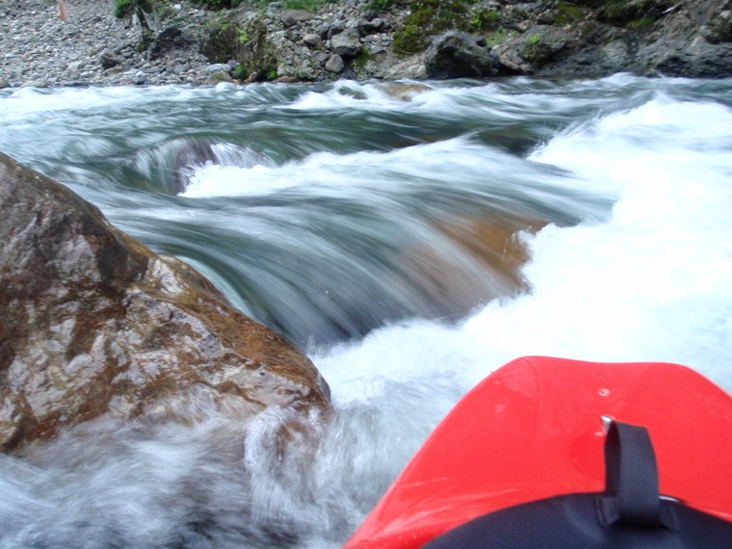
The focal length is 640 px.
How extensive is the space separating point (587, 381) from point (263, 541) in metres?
1.06

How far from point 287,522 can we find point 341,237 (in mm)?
2341

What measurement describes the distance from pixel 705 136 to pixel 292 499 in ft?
19.0

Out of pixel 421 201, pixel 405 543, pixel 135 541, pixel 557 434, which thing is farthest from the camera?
pixel 421 201

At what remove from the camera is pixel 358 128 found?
714 cm

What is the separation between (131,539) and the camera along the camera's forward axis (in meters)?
1.88

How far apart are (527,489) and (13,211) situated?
208 cm

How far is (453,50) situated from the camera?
396 inches

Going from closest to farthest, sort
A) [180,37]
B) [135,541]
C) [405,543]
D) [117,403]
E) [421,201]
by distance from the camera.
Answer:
[405,543], [135,541], [117,403], [421,201], [180,37]

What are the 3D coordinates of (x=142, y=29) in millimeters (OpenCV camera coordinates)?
(-5258, -5756, 14977)

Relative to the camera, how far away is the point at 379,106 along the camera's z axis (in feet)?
28.0

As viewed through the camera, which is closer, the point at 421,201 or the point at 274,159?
the point at 421,201

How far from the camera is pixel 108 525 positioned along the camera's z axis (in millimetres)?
1912

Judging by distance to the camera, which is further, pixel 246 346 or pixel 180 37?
pixel 180 37

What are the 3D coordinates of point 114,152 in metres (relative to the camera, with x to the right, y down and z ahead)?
(-2.46, -1.19, 6.23)

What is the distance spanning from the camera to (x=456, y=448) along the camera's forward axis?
1526 millimetres

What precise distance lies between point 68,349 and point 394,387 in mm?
1317

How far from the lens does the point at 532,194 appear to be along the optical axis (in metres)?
4.87

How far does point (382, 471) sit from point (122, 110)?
792cm

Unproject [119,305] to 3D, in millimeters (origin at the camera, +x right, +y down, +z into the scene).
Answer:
(-943, 120, 2445)

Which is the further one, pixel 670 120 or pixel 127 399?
pixel 670 120

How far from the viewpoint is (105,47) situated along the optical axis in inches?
606

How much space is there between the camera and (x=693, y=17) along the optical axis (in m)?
9.00
